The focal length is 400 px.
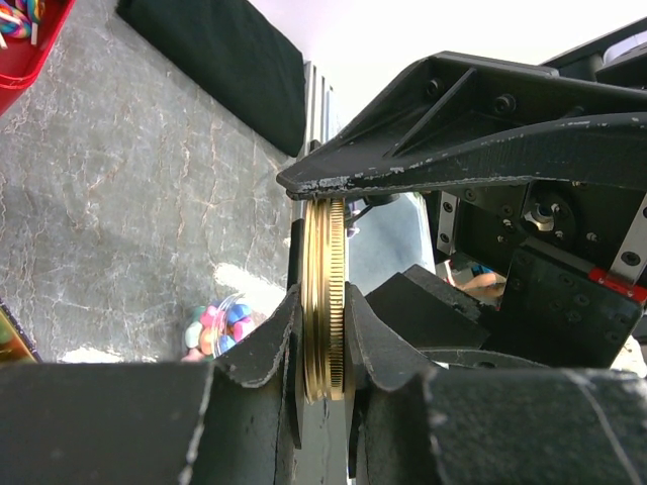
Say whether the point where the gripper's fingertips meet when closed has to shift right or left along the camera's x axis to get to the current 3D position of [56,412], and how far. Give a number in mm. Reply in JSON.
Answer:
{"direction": "left", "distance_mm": 20}

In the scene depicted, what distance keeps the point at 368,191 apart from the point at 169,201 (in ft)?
1.022

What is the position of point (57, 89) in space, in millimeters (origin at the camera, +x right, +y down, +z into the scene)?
(-224, -127, 322)

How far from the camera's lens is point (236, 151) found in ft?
1.644

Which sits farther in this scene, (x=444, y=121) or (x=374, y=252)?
(x=374, y=252)

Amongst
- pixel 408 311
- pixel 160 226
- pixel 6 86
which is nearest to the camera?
pixel 408 311

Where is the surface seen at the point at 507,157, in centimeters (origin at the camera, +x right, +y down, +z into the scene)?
(5.2, -2.6, 11.6)

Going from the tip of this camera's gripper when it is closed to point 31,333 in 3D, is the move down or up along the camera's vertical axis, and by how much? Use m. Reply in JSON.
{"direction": "down", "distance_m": 0.041}

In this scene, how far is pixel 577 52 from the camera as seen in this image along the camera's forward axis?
1.408 ft

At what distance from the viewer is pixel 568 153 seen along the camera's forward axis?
0.364 ft

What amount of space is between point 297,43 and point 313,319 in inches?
29.28

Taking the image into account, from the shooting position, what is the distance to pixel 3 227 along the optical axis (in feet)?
0.860

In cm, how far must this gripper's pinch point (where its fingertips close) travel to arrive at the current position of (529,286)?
9.3

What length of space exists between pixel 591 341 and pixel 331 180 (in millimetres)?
129

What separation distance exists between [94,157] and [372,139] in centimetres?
28.9

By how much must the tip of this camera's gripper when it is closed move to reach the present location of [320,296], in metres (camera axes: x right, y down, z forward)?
(-0.001, -0.002, -0.027)

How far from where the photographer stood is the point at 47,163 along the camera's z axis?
0.298 m

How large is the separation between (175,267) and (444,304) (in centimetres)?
26.8

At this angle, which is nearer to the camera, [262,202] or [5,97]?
[5,97]

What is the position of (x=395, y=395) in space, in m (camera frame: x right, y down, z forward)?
(0.007, 0.016, 0.041)

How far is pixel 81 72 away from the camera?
34.5 cm

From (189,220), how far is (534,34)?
709 mm

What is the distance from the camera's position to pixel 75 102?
332 mm

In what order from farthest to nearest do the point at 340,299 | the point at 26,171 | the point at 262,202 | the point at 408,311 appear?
the point at 262,202 > the point at 26,171 > the point at 408,311 > the point at 340,299

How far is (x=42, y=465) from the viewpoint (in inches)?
1.15

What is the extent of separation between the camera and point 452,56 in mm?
147

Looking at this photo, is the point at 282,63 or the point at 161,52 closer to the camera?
the point at 161,52
